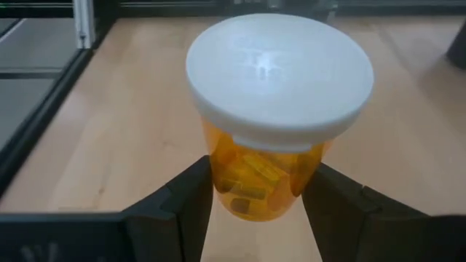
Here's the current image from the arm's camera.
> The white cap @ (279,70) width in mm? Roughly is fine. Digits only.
40
